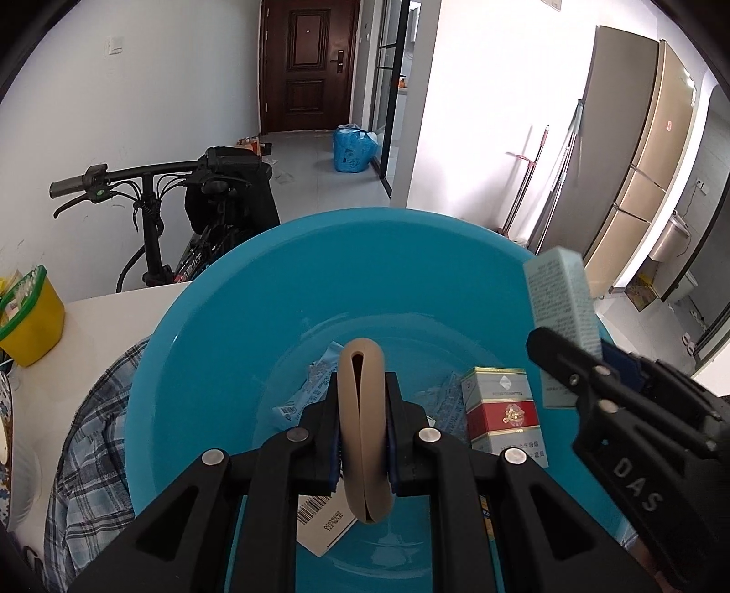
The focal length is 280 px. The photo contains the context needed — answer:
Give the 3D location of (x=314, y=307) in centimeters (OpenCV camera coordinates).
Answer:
(-4.2, 0.0, 23.5)

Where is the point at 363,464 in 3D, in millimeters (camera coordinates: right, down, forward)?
(0, 48, 77)

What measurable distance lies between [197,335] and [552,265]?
0.687ft

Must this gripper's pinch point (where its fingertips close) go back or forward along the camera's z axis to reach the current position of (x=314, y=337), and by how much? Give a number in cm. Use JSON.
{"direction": "forward", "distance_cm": 10.8}

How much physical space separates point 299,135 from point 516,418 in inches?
151.95

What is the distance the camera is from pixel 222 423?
0.160 meters

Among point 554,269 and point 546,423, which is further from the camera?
point 546,423

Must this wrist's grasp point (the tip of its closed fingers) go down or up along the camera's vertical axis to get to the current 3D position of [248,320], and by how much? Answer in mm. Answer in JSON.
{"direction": "up", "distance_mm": 26}

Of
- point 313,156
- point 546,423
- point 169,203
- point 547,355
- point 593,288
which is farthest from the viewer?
point 313,156

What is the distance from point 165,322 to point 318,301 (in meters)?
0.126

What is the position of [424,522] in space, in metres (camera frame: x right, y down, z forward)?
(0.045, 0.160, 0.162)

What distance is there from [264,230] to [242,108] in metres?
2.301

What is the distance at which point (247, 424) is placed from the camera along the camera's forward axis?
180 mm

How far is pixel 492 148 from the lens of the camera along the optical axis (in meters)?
1.170

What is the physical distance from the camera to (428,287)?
25.3 centimetres

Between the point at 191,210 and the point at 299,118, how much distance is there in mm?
3132

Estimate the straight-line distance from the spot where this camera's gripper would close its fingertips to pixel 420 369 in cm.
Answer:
11.7

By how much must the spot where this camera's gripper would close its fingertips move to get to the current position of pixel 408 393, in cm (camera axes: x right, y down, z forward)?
(3.6, 3.6, 9.0)

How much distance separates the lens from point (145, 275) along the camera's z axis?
0.504m

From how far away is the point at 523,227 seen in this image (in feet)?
5.254

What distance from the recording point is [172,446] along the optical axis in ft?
0.375

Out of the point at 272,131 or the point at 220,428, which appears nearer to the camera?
the point at 220,428

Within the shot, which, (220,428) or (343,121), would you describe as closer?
(220,428)

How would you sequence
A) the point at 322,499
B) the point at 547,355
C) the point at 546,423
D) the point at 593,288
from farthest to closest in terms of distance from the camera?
the point at 593,288 → the point at 546,423 → the point at 322,499 → the point at 547,355

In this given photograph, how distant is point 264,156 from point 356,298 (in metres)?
2.941

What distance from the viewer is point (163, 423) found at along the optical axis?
117 mm

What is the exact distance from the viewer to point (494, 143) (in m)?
1.145
